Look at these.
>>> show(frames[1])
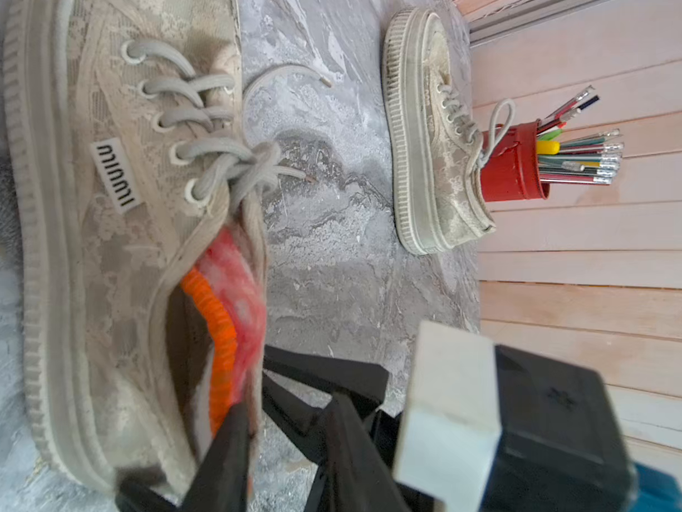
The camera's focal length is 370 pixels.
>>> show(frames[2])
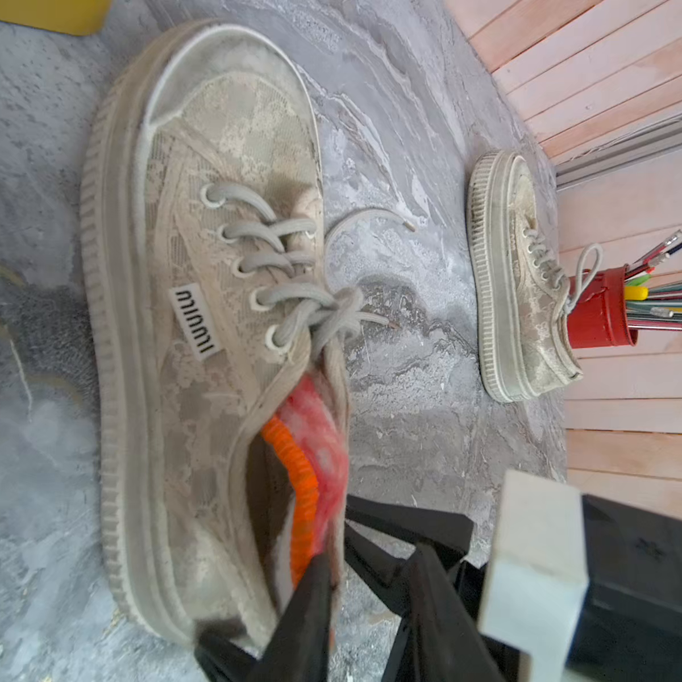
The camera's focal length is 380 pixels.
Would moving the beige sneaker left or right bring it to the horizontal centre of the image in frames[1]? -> Right.
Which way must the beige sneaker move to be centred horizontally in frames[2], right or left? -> Right.
